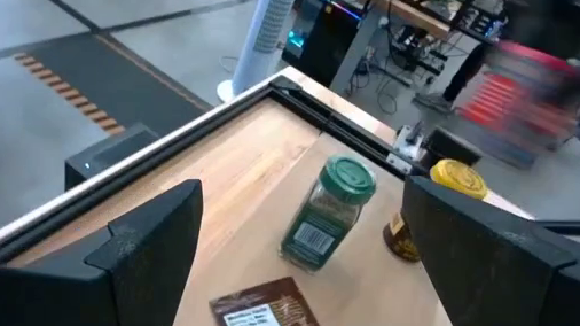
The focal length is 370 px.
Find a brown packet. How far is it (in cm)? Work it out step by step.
Location: (267, 308)
Edge pixels: (210, 304), (307, 304)
Size in the image = 307 - 210 = 97 px
True size ≈ 8.1 cm
Distance = focal length · true size / size in the image = 370 · 8.1 / 97 = 30.9 cm
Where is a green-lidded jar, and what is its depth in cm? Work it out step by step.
Location: (344, 187)
Edge pixels: (304, 199), (351, 227)
Size in the image = √((351 - 304)² + (227 - 199)²) = 55 px
True size ≈ 4.2 cm
Distance = focal length · true size / size in the image = 370 · 4.2 / 55 = 28.3 cm
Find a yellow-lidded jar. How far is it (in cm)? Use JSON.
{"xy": [445, 170], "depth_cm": 34.5}
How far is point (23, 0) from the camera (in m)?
2.326
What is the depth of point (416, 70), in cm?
344.5
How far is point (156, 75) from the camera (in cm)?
216.5
